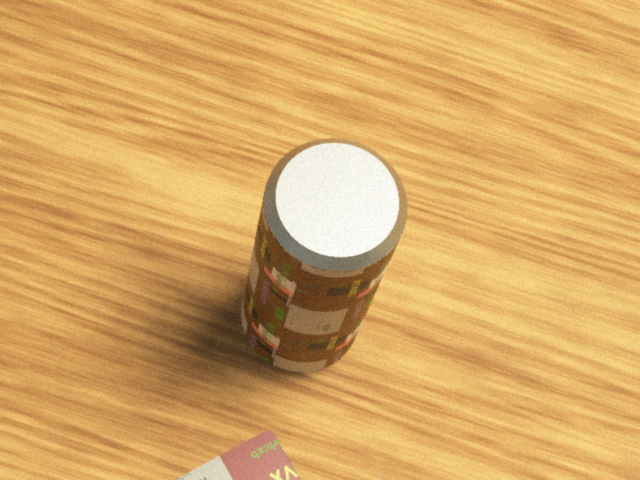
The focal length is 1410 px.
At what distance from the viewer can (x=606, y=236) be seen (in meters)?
0.67

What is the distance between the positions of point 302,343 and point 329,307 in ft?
0.15

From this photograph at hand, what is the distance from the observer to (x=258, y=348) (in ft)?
2.02

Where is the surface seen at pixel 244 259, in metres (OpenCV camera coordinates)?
(-0.034, 0.009, 0.642)

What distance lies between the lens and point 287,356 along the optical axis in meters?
0.60

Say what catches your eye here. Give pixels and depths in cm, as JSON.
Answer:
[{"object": "can", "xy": [320, 252], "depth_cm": 50.2}]

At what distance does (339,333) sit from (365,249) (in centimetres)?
8.1

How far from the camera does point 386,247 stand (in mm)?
509

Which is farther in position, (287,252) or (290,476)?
(290,476)

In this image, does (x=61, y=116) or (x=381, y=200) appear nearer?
(x=381, y=200)

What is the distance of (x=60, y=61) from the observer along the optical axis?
66.9 cm

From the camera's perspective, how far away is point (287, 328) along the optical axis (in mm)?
571

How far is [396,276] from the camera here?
0.65 m

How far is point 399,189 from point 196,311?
0.492ft

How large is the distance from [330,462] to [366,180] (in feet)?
0.50

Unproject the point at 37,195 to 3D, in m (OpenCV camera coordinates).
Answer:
(-0.129, -0.020, 0.642)

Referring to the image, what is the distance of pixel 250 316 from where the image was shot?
59.8 centimetres

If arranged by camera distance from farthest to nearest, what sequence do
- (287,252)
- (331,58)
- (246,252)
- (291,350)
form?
1. (331,58)
2. (246,252)
3. (291,350)
4. (287,252)
